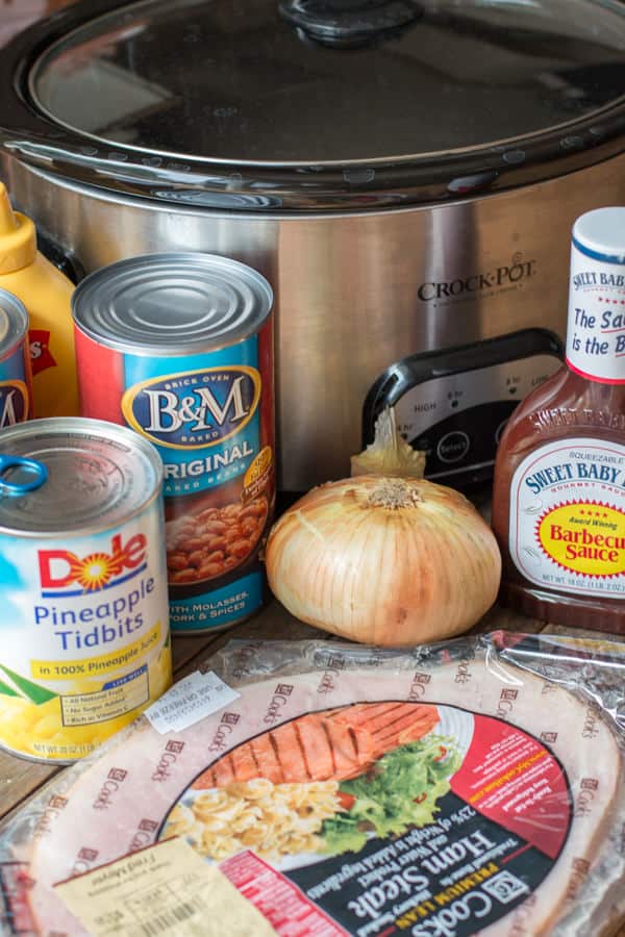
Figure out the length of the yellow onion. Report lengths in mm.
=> 99 mm.
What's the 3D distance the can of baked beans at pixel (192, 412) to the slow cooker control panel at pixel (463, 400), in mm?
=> 150 mm.
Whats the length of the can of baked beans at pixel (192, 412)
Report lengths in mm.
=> 159 mm.
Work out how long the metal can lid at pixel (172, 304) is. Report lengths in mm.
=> 86 mm.
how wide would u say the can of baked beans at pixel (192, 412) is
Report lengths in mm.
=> 80 mm.
